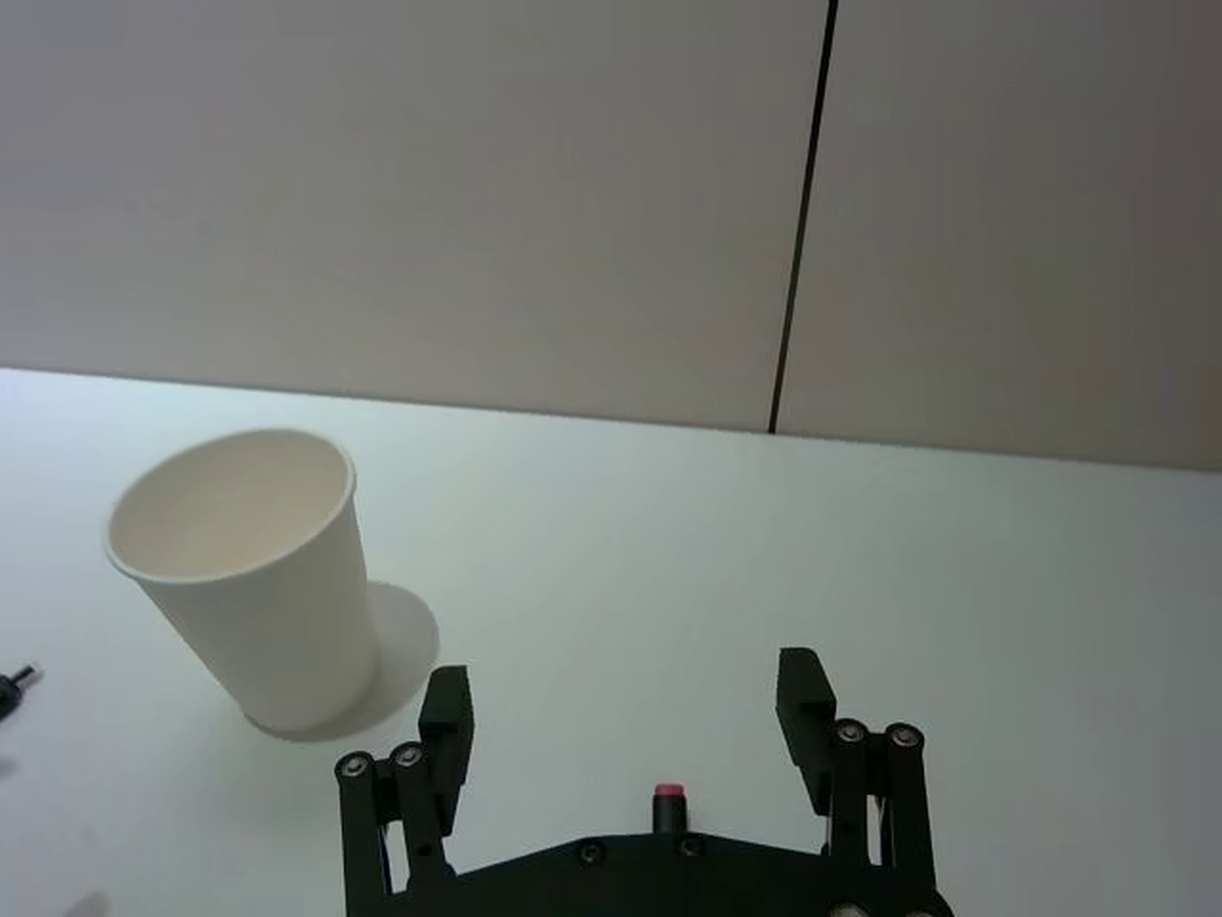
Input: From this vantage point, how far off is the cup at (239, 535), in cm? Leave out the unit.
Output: 31.8
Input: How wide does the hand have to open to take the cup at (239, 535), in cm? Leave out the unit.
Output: 8.1
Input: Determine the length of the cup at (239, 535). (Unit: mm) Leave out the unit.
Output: 123
